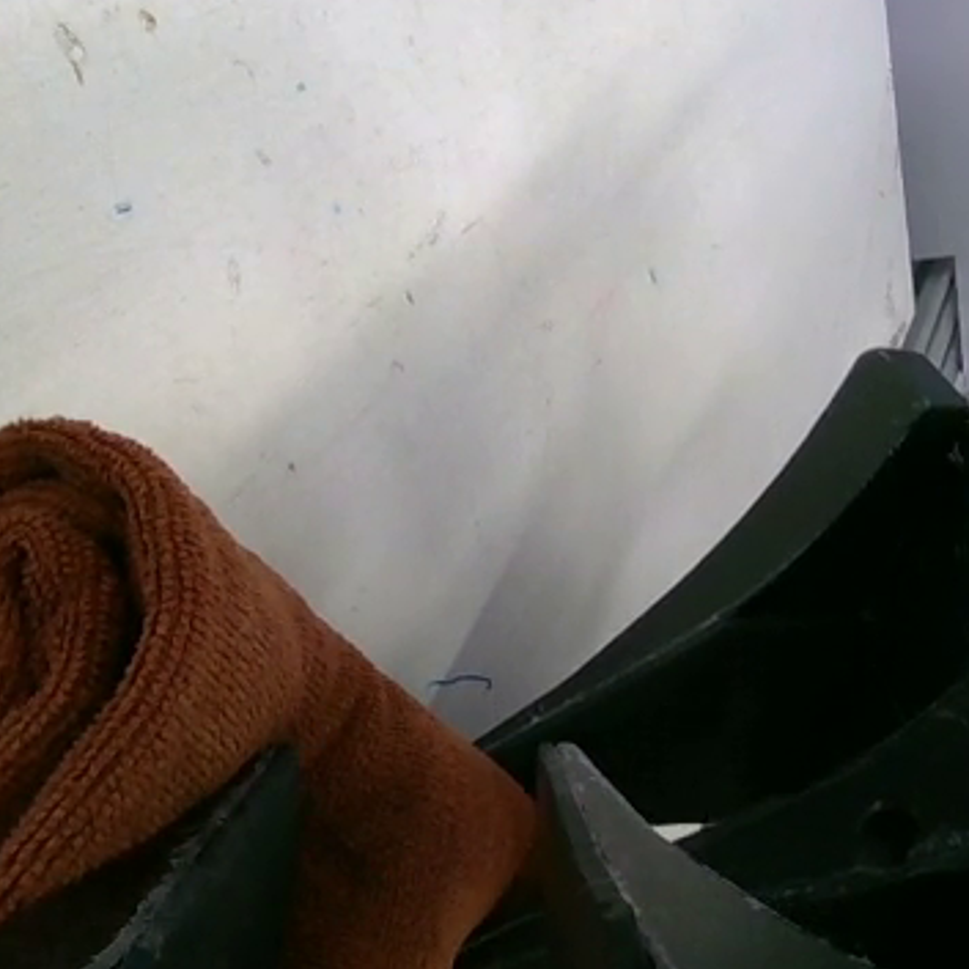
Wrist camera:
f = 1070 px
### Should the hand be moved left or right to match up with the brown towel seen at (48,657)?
left

